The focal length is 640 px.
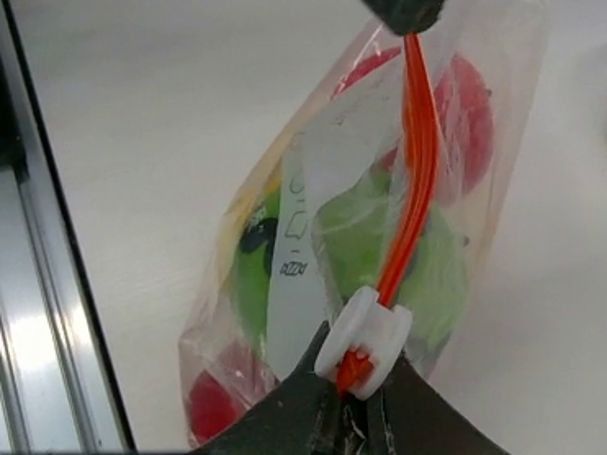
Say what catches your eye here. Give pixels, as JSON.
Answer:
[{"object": "zip-top bag", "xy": [493, 45]}]

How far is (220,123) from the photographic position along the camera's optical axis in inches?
17.28

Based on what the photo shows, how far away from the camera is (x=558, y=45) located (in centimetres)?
51.3

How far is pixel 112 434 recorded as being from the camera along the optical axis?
0.330m

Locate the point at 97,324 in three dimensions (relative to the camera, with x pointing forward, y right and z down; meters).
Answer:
(0.368, -0.113, 0.054)

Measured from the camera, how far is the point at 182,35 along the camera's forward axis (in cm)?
47.8

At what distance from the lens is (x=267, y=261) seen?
0.197 meters

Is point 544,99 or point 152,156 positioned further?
point 544,99

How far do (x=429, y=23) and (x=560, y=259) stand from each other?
1.161ft

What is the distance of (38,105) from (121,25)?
0.086 meters

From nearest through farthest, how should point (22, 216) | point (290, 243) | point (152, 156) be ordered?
point (290, 243), point (22, 216), point (152, 156)

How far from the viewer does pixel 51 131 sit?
426mm

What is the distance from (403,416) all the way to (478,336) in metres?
0.302

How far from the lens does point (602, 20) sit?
1.758 feet

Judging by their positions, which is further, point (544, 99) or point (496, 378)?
point (544, 99)

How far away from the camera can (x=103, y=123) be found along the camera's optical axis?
1.419 ft

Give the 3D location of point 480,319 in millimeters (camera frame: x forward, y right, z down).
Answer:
(379, 107, 56)

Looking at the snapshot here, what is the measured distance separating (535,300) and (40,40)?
1.238 feet
